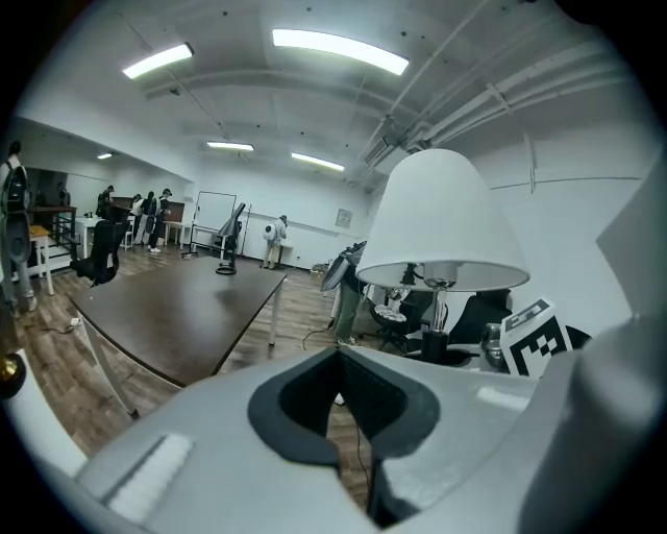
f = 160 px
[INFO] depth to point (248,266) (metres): 1.3
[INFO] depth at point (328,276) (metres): 1.7
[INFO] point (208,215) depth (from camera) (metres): 3.0
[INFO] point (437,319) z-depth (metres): 0.2
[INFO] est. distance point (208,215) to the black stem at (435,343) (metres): 4.4
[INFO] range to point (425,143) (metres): 1.8
